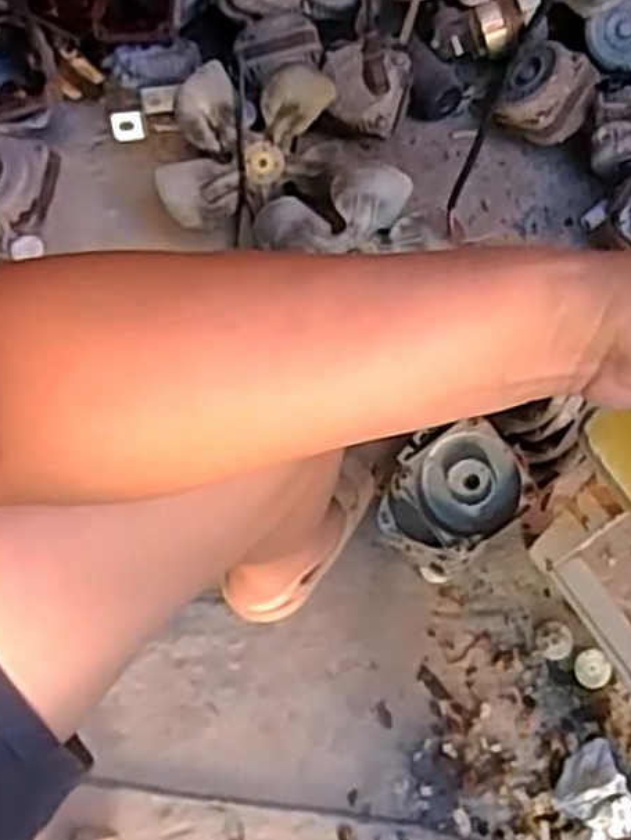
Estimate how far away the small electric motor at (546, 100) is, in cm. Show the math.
Endpoints: (575, 51), (527, 143)
Actual size ≈ 9.9 cm
Size in the image = √((575 - 527)² + (143 - 51)²) = 104 px
Focal length ≈ 940 px
Distance = focal length · actual size / size in the image = 940 · 9.9 / 104 = 89.5 cm
